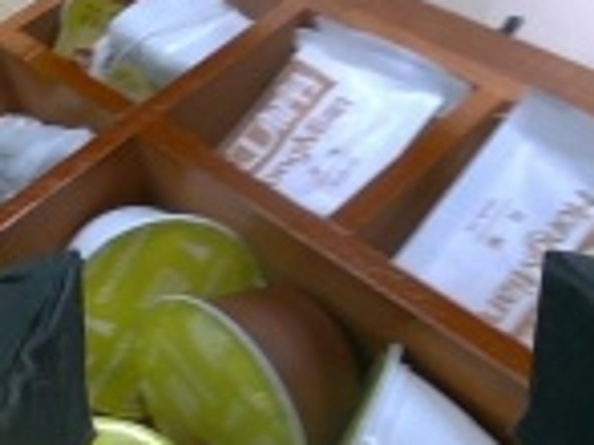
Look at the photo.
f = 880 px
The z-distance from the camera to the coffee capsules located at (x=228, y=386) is 17.9 cm.
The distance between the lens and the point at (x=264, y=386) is 17.2 cm.
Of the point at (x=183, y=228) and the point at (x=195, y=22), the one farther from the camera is the point at (x=195, y=22).
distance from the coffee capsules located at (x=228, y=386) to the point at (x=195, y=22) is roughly 12.1 cm
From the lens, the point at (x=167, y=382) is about 19.6 cm away.
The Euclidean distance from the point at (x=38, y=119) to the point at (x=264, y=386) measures 12.5 cm.
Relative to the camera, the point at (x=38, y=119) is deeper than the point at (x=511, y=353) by 8.9 cm.
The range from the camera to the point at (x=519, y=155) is 20.4 cm.
